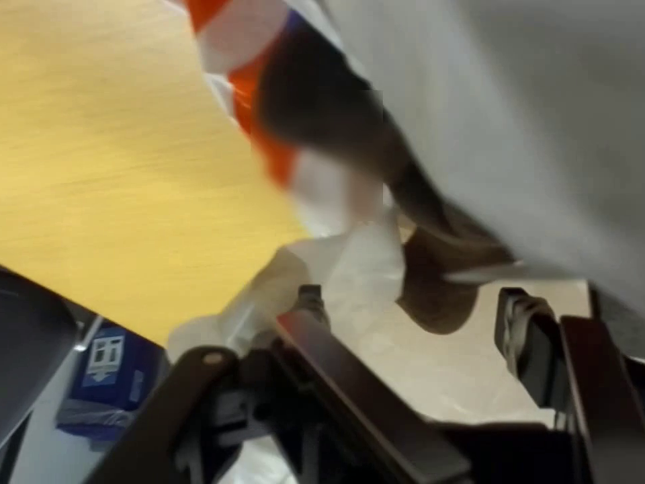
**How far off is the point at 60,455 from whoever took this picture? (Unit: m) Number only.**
3.01

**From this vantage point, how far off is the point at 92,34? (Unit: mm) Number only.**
238

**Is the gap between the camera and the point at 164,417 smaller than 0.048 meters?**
No

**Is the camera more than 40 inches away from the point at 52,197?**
No

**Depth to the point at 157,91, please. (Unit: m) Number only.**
0.27

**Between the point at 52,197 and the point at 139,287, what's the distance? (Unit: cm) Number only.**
17

